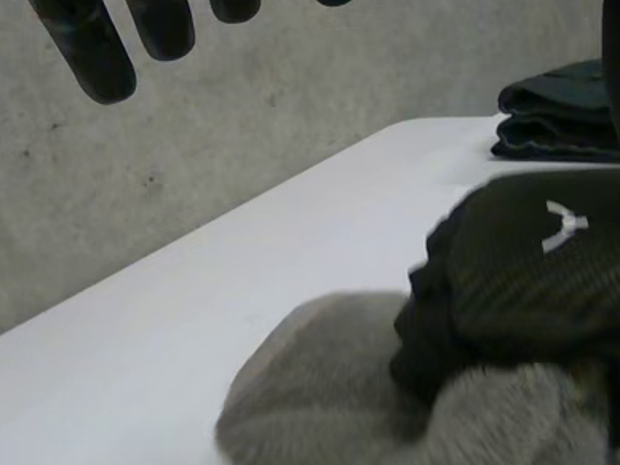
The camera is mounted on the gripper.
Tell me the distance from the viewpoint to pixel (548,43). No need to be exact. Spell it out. one hundred thirty centimetres
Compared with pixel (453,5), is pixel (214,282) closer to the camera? yep
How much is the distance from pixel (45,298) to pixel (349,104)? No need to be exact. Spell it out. forty-nine centimetres
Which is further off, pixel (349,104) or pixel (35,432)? pixel (349,104)
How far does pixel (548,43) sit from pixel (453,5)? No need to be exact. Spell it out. thirty-five centimetres
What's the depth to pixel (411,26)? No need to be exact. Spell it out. one hundred centimetres
